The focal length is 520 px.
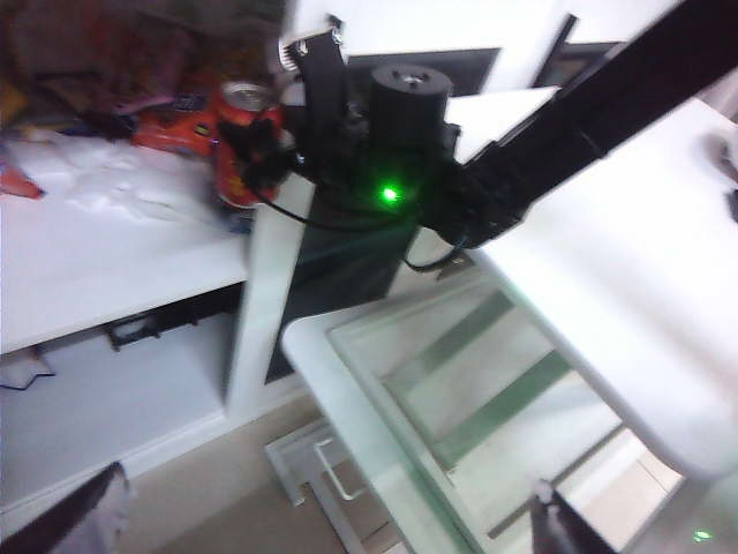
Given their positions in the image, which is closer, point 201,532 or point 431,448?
point 431,448

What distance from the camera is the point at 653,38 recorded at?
280 mm

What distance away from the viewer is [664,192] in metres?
0.634

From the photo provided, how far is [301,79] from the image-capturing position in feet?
1.431

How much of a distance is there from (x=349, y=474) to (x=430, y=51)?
32.40 inches

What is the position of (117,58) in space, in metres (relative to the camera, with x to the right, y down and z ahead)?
(-0.422, -0.355, 0.848)

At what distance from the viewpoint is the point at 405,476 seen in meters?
0.711

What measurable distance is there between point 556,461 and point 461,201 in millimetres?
564

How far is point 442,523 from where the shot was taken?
2.244ft

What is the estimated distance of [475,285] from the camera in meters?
1.002

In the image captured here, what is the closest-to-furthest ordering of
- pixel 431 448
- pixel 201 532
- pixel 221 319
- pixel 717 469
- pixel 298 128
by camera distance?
pixel 717 469 → pixel 298 128 → pixel 431 448 → pixel 201 532 → pixel 221 319

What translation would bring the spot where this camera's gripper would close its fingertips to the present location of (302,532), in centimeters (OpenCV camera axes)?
(-13.4, 44.2, 89.9)

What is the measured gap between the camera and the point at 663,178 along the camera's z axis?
0.657 meters

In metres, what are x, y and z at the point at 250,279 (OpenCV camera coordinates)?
(-0.181, 0.002, 0.741)

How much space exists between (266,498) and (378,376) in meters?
0.410

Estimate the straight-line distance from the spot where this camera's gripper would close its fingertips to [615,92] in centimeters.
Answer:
29.1

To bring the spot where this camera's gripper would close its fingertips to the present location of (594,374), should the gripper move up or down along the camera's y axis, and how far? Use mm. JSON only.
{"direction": "down", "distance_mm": 36}

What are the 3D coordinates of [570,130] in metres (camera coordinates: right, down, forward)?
(0.119, -0.091, 0.326)

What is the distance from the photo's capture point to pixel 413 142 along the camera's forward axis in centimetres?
39.5

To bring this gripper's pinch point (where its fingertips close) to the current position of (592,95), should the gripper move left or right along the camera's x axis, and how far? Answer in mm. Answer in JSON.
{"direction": "right", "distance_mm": 135}

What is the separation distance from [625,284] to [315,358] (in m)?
0.461

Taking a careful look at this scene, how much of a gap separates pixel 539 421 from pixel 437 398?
17.7cm

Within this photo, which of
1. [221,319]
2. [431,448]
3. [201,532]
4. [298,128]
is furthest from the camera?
[221,319]

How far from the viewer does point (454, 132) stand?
0.421m

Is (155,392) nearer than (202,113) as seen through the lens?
No

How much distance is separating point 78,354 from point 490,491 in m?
0.802

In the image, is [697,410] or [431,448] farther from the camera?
[431,448]
